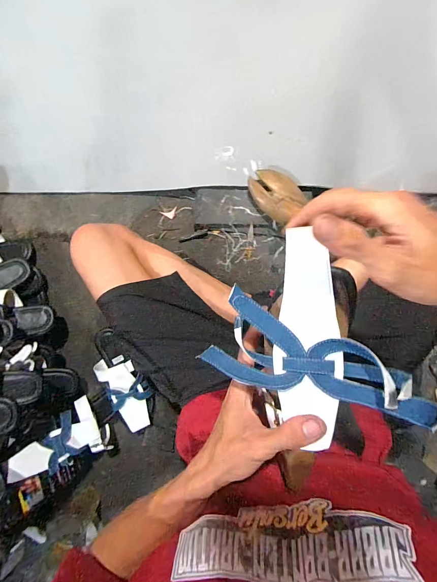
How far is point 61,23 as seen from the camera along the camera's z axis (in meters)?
0.58

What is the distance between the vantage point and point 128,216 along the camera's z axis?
0.66m

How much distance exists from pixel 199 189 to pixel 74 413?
51.7 centimetres

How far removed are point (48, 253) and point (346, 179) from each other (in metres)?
0.69

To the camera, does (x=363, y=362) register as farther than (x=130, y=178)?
No

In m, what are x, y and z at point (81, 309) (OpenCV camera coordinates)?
(-0.326, 0.044, 0.688)

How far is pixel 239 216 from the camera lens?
1.995ft

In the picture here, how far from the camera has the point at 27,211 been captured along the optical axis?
656 mm

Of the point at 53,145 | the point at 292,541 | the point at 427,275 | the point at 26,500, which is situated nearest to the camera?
the point at 427,275

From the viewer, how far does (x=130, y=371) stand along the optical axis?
1.929 feet

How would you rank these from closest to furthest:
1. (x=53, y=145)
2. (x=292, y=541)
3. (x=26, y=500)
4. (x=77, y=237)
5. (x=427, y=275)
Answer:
(x=427, y=275)
(x=292, y=541)
(x=77, y=237)
(x=26, y=500)
(x=53, y=145)

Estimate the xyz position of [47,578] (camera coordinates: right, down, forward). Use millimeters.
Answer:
(-352, 593, 594)

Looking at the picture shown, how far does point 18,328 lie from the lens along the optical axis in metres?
0.55

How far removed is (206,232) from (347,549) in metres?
0.54

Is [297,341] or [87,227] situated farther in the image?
[87,227]

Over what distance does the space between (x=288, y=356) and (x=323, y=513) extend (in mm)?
145

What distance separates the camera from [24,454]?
1.626 feet

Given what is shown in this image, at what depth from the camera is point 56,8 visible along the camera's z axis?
22.68 inches

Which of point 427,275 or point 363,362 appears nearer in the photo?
point 427,275

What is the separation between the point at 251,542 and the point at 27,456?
44.2cm

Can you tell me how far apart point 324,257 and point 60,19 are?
2.415 feet

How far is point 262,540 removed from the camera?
249 mm

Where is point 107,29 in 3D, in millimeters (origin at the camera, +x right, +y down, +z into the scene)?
(-226, -533, 588)
